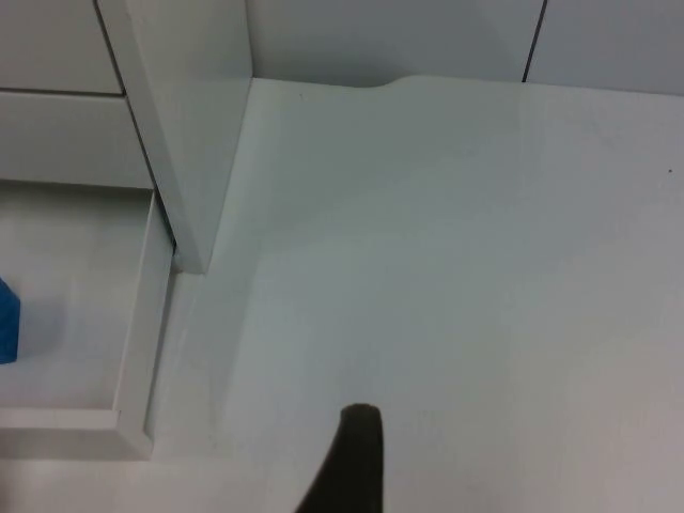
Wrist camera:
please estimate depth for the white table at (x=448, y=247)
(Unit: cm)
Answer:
54.0cm
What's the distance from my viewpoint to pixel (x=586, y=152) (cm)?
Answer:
60.9cm
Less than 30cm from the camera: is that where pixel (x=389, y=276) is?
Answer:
nope
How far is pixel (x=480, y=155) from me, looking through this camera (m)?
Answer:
0.605m
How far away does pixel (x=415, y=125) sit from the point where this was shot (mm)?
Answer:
628mm
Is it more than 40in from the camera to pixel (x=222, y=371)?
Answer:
nope
